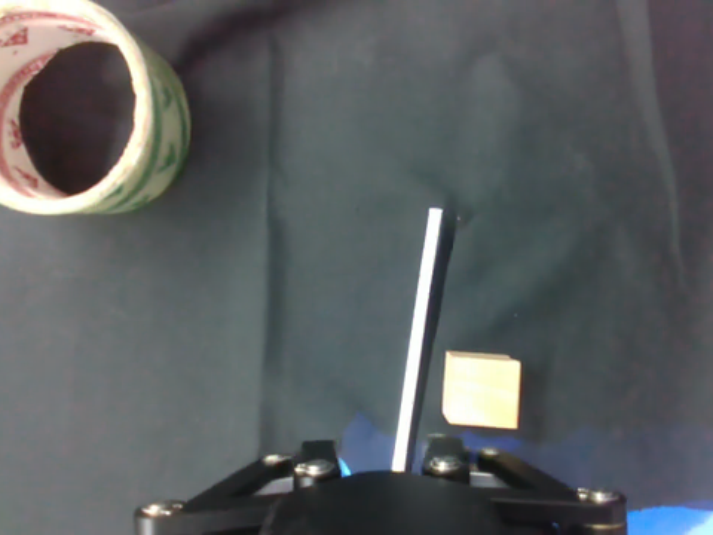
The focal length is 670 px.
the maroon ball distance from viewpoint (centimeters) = maroon ball not visible
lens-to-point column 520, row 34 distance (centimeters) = 32
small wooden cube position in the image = column 484, row 390
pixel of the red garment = no red garment in this image
